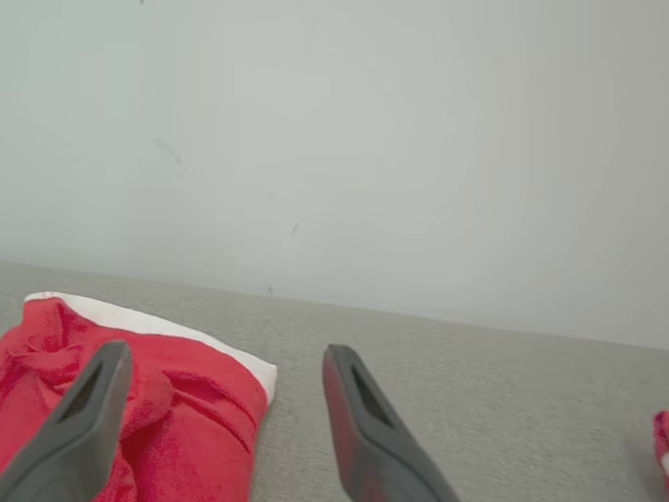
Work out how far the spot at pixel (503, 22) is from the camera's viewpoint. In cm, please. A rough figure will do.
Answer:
Estimated at 50 centimeters.
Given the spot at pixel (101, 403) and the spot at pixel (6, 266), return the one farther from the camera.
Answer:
The spot at pixel (6, 266) is further.
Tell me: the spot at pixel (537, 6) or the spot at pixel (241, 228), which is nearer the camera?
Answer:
The spot at pixel (537, 6).
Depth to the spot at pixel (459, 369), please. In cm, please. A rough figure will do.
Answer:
Depth: 37 centimeters.
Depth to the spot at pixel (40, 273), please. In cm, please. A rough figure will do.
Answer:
Maybe 44 centimeters.
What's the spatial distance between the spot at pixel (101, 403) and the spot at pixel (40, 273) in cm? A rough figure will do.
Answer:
44 centimeters
